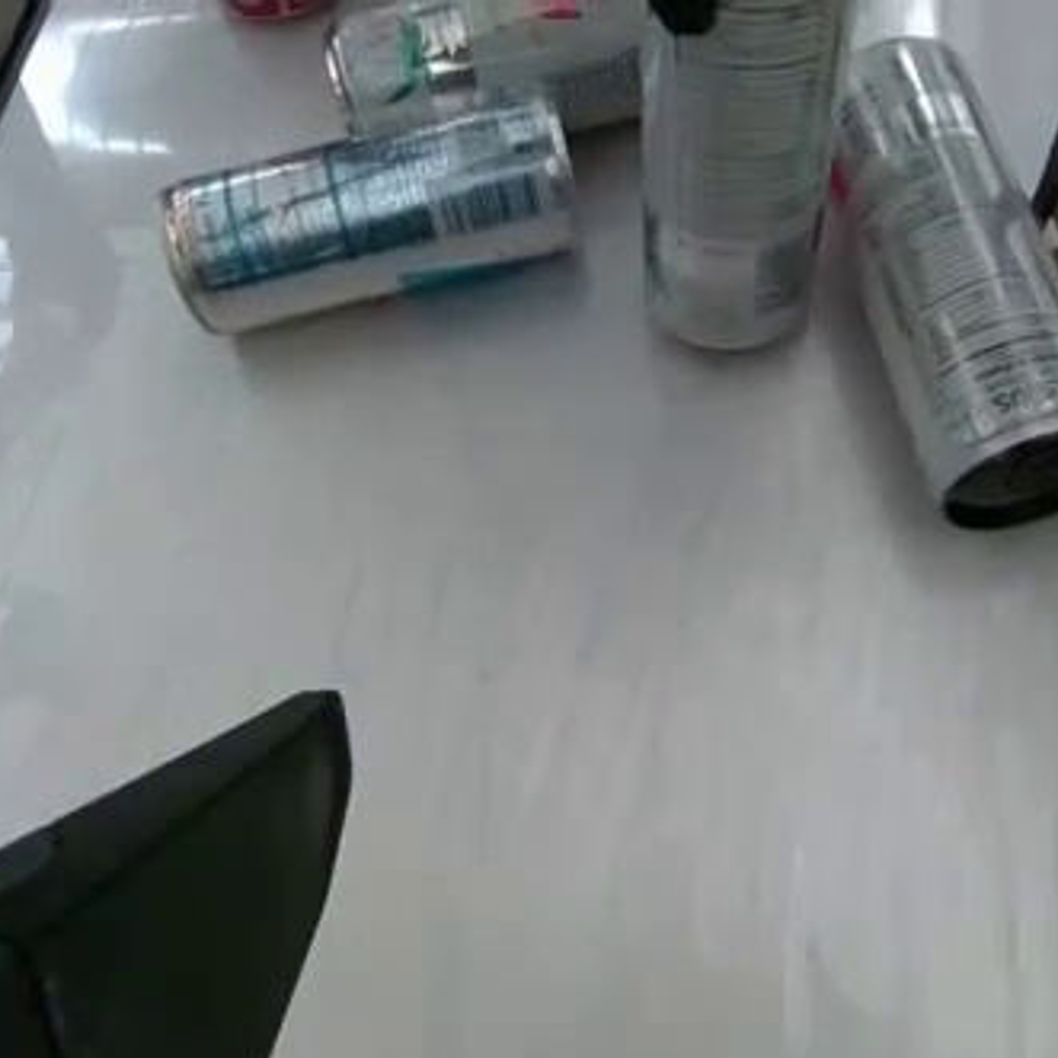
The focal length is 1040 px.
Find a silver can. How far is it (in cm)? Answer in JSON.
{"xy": [743, 59], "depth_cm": 26.1}
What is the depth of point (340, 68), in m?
0.356
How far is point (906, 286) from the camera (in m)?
0.298
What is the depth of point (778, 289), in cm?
33.0
